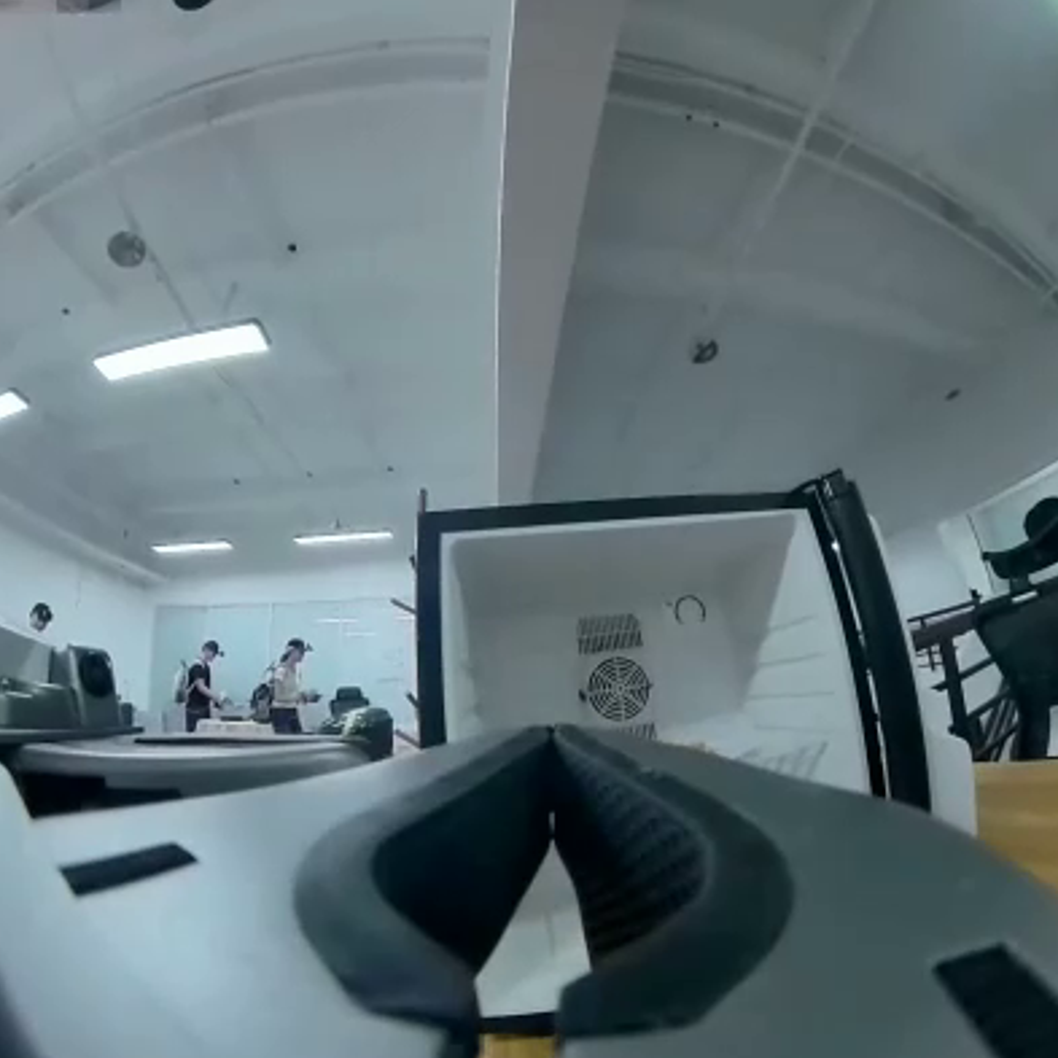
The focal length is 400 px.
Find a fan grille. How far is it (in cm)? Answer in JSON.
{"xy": [620, 690], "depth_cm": 49.6}
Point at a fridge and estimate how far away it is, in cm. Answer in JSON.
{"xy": [499, 655], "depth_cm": 50.9}
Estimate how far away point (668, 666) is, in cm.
52.3
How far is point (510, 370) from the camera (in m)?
1.422
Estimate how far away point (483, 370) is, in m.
3.065
